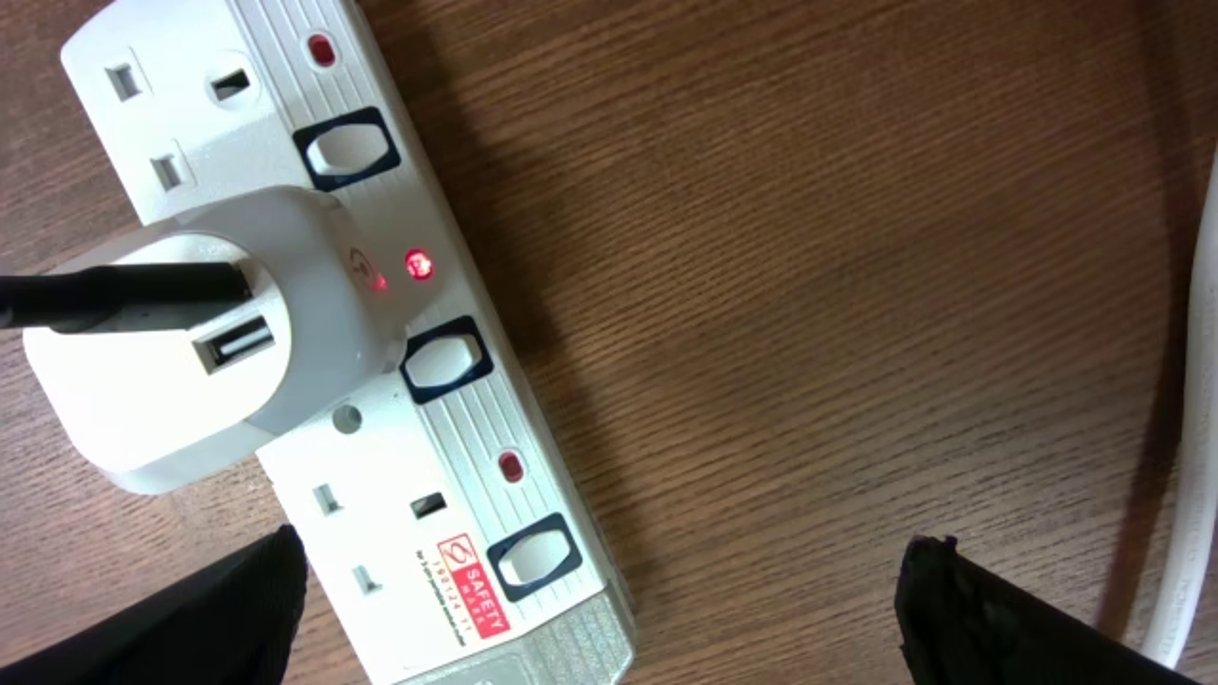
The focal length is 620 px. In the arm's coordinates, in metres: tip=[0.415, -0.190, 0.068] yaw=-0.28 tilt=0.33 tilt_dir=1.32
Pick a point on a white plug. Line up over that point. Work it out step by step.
White plug: pixel (172, 398)
Going straight down, the gripper lands at: (606, 440)
Offset right in the picture ≈ -0.080 m
Offset up in the picture ≈ 0.022 m
Picture right, in the arm's axes = (cos(yaw), sin(yaw)) = (cos(-0.28), sin(-0.28)) = (0.961, -0.276)
Picture up, in the arm's axes = (-sin(yaw), cos(yaw)) = (0.276, 0.961)
Move = offset right · picture right + offset up · picture up = -0.080 · (0.961, -0.276) + 0.022 · (0.276, 0.961) = (-0.071, 0.043) m
Goal = tip + move = (0.415, -0.190) + (-0.071, 0.043) = (0.344, -0.147) m
Length of the move = √((-0.071)² + 0.043²) = 0.083 m
Lined up before moving (within 0.02 m)? 0.083 ≥ 0.02, so no
